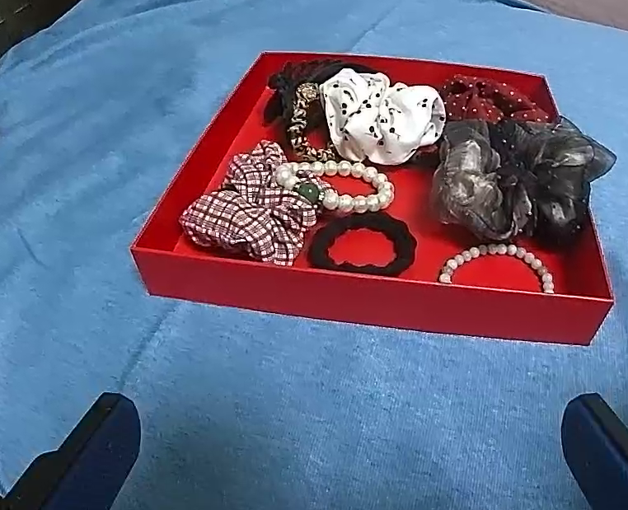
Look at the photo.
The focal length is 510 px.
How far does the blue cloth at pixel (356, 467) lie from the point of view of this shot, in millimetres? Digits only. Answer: 197
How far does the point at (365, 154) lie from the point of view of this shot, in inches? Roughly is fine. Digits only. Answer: 13
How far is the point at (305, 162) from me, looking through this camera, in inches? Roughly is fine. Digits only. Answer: 13
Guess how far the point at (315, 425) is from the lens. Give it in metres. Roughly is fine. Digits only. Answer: 0.21
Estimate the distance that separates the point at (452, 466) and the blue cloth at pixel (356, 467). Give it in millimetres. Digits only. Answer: 40
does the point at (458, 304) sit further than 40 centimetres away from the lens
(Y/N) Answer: N
